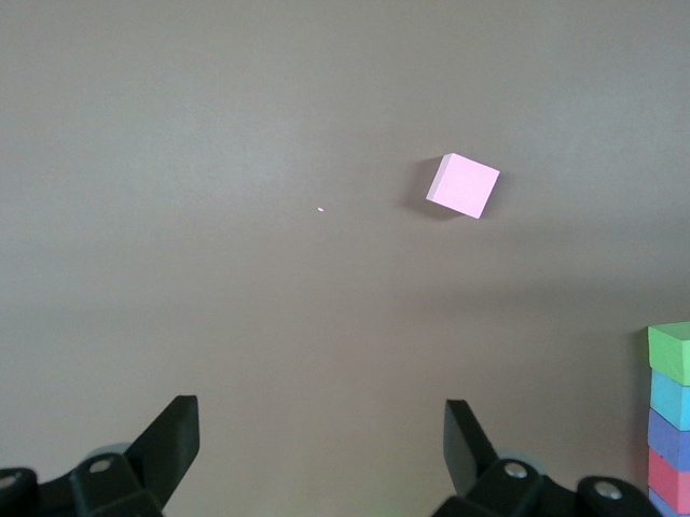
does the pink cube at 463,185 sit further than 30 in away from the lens no
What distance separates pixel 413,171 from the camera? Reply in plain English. About 21.7 in.
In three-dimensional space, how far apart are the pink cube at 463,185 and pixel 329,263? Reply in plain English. ~8.1 in
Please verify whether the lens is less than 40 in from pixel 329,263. yes
